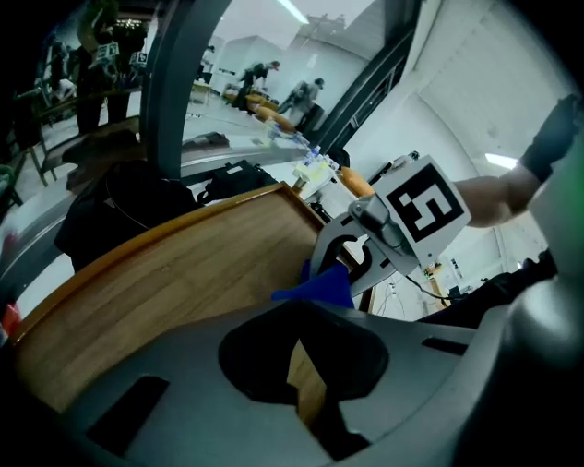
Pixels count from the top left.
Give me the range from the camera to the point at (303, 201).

approximately 0.270 m

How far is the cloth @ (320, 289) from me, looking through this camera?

approximately 0.132 m

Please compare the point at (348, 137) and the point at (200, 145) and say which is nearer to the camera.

the point at (200, 145)

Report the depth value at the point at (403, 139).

approximately 1.811 m

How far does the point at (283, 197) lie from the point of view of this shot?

approximately 0.267 m

